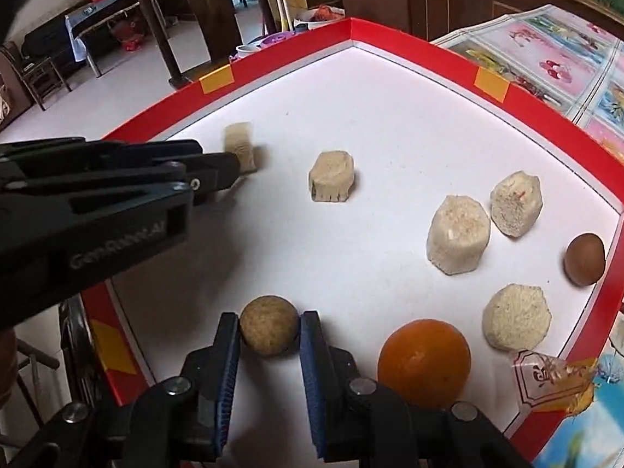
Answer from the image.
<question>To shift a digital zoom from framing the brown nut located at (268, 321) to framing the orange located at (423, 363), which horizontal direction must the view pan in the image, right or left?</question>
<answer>Right.</answer>
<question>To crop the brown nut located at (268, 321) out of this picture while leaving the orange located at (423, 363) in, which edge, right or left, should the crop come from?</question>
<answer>Left.</answer>
